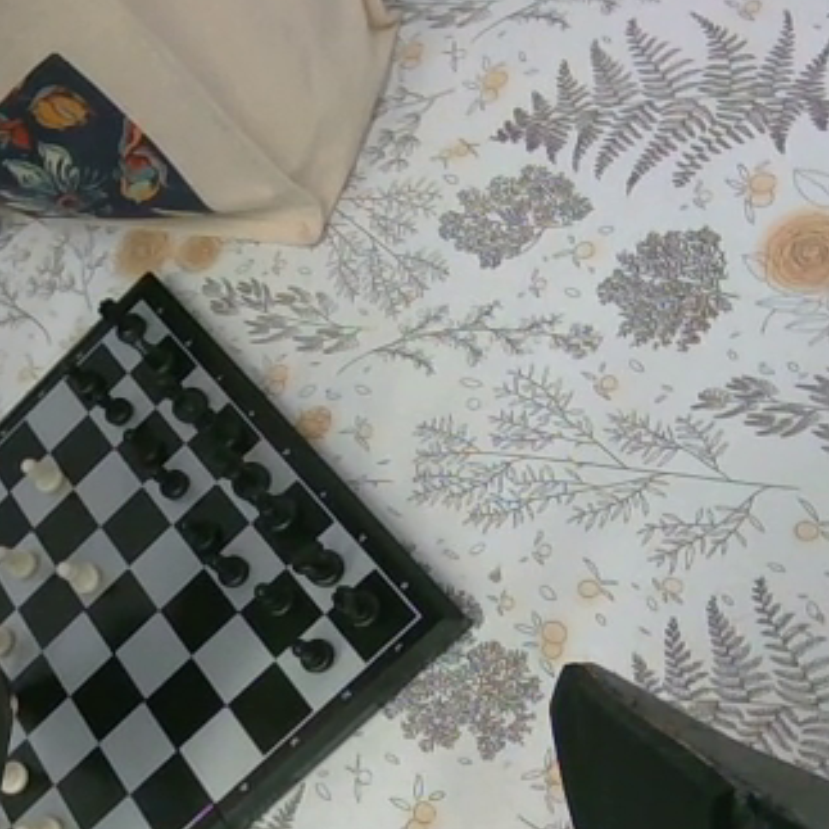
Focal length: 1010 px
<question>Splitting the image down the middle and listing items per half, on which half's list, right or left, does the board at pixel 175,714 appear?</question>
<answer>Left.</answer>
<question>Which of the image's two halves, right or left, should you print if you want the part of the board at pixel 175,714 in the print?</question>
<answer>Left.</answer>
